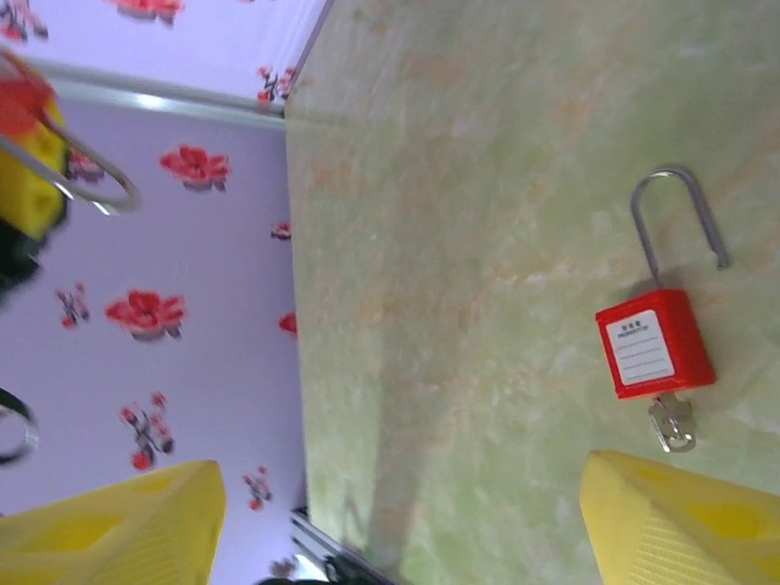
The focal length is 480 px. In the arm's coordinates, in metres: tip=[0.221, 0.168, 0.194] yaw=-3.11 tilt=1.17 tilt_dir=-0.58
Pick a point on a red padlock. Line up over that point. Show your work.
Red padlock: pixel (651, 338)
Going straight down, the gripper lands: right of the image
Offset right in the image ≈ -0.055 m
Offset up in the image ≈ 0.028 m
Image right, in the arm's axes = (cos(yaw), sin(yaw)) = (cos(-3.11), sin(-3.11)) = (-1.000, -0.032)
Image up, in the arm's axes = (-sin(yaw), cos(yaw)) = (0.032, -1.000)
Move = offset right × image right + offset up × image up = -0.055 × (-1.000, -0.032) + 0.028 × (0.032, -1.000) = (0.056, -0.026) m
Target = tip + move = (0.221, 0.168) + (0.056, -0.026) = (0.277, 0.142) m
Distance to move = √(0.056² + (-0.026)²) = 0.062 m
Lined up to begin with (within 0.02 m)? 0.062 ≥ 0.02, so no
